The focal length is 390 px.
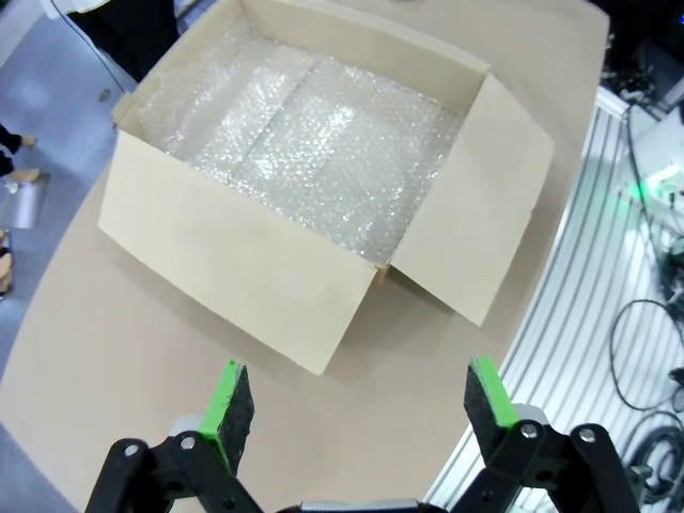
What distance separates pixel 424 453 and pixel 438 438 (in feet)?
0.075

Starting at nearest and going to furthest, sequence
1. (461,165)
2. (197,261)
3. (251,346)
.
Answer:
(461,165)
(197,261)
(251,346)

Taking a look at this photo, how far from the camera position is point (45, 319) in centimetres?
44.3

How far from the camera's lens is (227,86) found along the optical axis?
0.487m

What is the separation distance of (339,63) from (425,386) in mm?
432

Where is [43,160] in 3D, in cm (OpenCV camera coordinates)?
(-162.3, -55.2, 161.4)

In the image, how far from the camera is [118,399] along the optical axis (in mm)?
415

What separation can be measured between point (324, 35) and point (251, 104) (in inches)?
5.29

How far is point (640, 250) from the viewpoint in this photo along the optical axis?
57.8 cm

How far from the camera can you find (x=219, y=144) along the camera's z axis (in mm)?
469

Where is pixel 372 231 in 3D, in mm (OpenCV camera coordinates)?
(35, -35, 437)

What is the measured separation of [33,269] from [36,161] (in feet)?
2.054

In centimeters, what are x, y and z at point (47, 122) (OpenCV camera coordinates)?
(-170.1, -81.0, 167.6)

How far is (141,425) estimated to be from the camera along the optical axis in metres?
0.407

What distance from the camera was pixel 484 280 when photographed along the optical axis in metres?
0.363

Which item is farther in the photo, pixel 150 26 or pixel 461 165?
pixel 150 26

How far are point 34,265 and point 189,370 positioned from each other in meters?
1.711

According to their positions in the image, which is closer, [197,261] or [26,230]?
[197,261]

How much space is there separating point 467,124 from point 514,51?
0.938 ft

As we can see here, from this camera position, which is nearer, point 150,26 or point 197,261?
point 197,261

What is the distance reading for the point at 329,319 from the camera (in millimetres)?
358

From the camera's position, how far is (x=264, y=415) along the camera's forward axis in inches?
16.05

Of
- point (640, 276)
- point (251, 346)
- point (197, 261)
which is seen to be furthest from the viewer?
point (640, 276)
